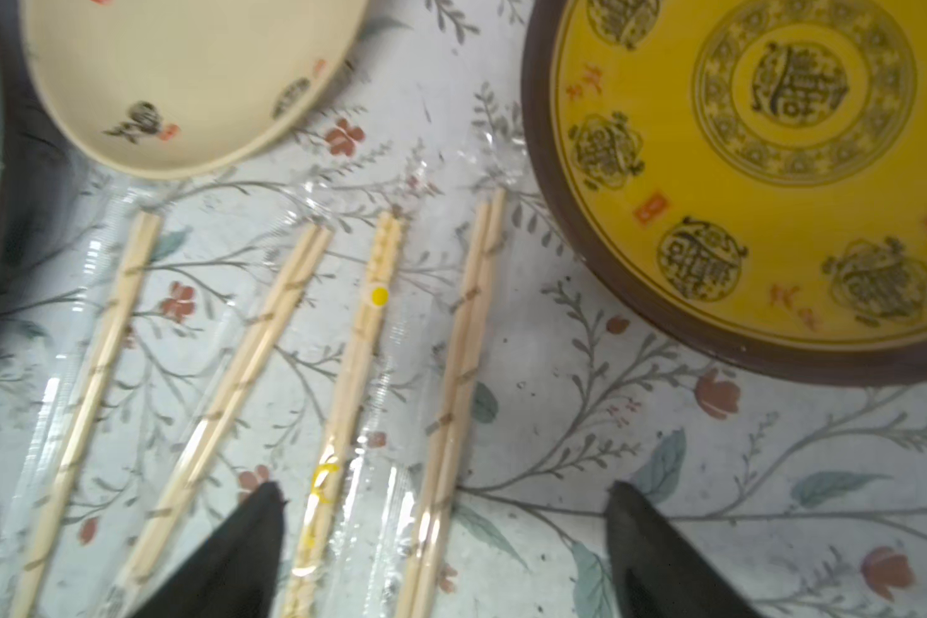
Query: Does reaching the yellow plate seen at 788,80 mean moving the hand left or right?
Result: right
Query: Does reaching the beige plate seen at 195,6 mean moving the hand left or right?
Result: left
Query: Going 6 inches along the direction the fingers point: short of the yellow plate seen at 788,80 still?
Result: nope
Query: If the hand keeps moving straight where it points, how far until the fingertips are level with the beige plate seen at 195,6?
Result: 5.3 inches
